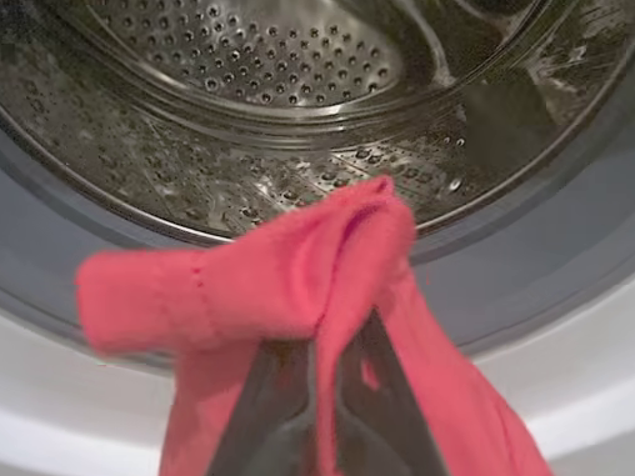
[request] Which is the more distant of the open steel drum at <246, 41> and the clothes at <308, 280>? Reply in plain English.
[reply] It's the open steel drum.
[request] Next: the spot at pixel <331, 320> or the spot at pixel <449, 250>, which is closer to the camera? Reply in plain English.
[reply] That would be the spot at pixel <331, 320>.
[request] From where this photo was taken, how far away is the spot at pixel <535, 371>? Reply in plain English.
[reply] Maybe 11.9 in.
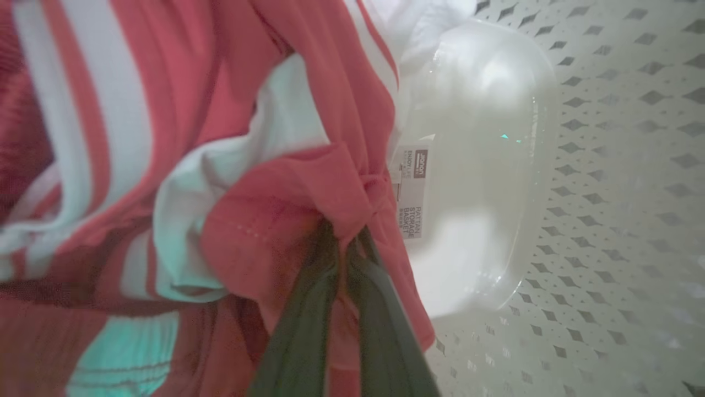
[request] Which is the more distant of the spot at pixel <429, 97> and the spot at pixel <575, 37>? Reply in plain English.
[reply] It's the spot at pixel <429, 97>.
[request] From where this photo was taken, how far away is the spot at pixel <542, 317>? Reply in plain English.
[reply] Maybe 6.1 in.
